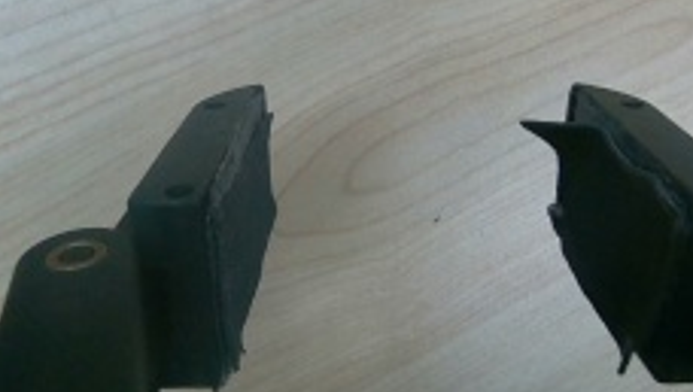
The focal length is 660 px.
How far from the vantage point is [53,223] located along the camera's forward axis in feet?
0.537

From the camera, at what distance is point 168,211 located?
0.259ft

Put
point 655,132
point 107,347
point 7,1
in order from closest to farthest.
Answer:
point 107,347, point 655,132, point 7,1

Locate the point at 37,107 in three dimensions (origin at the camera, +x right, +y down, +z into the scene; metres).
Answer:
(-0.075, -0.022, 0.163)

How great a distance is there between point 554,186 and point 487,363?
4.9 centimetres

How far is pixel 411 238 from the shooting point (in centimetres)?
16.9

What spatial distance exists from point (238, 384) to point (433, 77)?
91 millimetres

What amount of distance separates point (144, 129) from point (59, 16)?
0.114 feet

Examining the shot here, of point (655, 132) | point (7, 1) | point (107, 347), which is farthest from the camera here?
point (7, 1)

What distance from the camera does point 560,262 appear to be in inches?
6.77

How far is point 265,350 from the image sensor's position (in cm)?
16.8

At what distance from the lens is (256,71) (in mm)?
166

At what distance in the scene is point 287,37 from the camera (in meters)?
0.166

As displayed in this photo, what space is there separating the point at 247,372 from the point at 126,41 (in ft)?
0.287

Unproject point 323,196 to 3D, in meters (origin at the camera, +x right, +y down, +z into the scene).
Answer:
(-0.006, 0.000, 0.168)

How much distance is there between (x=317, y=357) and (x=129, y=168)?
0.066 m

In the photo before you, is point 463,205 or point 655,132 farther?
point 463,205

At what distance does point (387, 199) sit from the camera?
16.9 cm

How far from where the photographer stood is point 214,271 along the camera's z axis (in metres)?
0.082

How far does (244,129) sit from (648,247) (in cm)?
5.9

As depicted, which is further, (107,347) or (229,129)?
(229,129)

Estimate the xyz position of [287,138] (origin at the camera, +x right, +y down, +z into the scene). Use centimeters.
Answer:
(-1.5, -1.5, 16.7)
